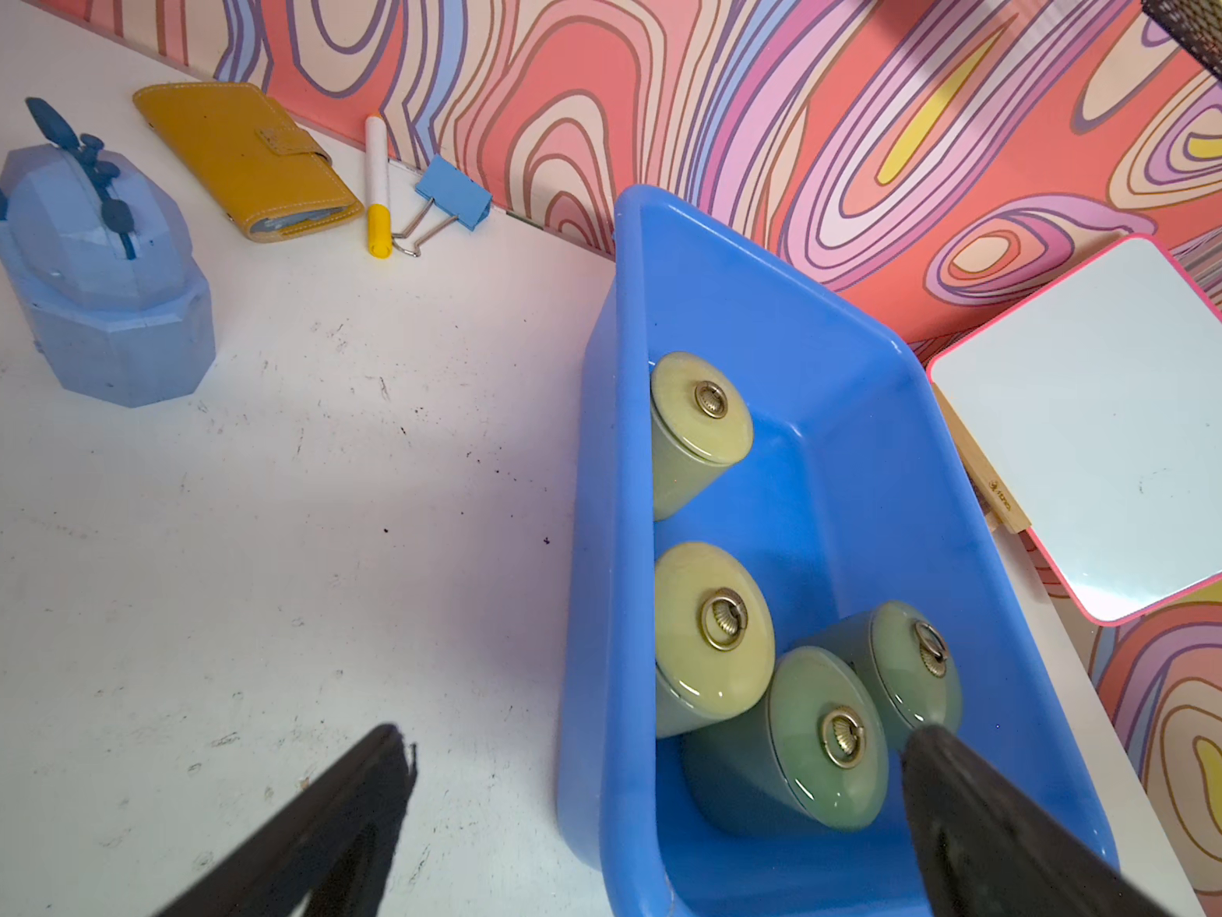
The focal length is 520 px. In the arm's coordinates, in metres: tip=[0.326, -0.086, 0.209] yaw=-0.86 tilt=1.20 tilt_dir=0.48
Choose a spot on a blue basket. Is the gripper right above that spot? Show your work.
Blue basket: at (846, 511)
Where the gripper would land: (420, 840)
Offset right in the image: about 0.305 m
Offset up in the image: about 0.244 m
Image right, in the arm's axes = (cos(yaw), sin(yaw)) = (cos(-0.86), sin(-0.86)) = (0.652, -0.758)
Image up, in the arm's axes = (-sin(yaw), cos(yaw)) = (0.758, 0.652)
Move = offset right * image right + offset up * image up = 0.305 * (0.652, -0.758) + 0.244 * (0.758, 0.652) = (0.384, -0.072) m
New position = tip + move = (0.326, -0.086) + (0.384, -0.072) = (0.710, -0.158) m
Length of the move = sqrt(0.384^2 + (-0.072)^2) = 0.391 m
Lined up (within 0.02 m)? 0.391 >= 0.02, so no
